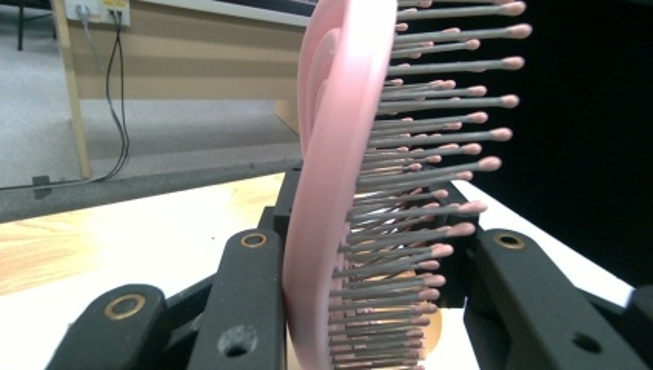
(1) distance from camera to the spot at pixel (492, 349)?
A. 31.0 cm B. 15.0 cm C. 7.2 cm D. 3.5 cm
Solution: C
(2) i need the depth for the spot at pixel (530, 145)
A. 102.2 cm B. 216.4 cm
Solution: A
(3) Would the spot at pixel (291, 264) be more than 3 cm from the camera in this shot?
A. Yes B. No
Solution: A
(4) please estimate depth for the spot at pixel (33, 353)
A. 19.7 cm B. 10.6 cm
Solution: A
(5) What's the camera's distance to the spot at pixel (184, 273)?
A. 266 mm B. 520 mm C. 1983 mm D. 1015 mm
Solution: A
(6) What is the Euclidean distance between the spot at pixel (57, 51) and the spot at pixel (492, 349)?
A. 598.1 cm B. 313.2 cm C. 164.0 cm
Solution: B
